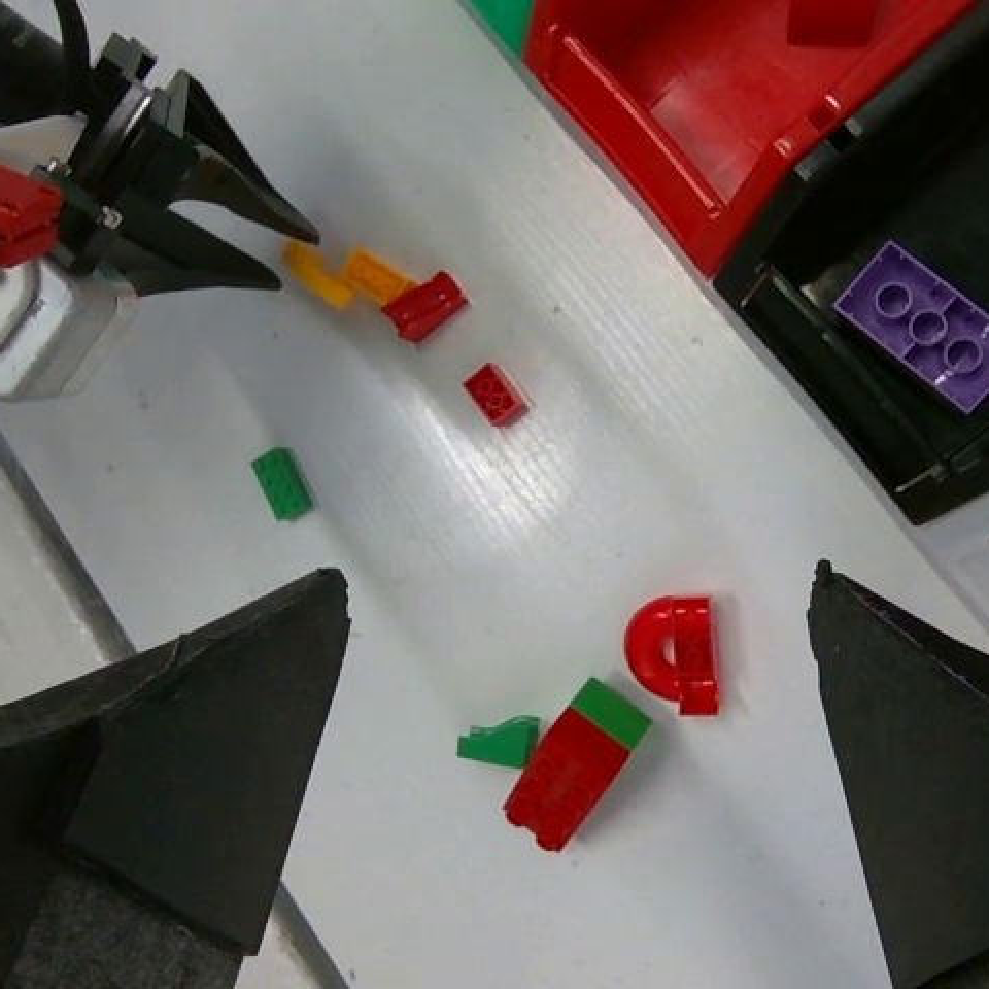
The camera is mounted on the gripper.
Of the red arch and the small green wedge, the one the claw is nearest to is the red arch.
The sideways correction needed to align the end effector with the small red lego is 4.4 cm to the left.
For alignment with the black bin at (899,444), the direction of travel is right.
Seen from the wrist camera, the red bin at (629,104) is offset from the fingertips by 1.3 cm to the right.
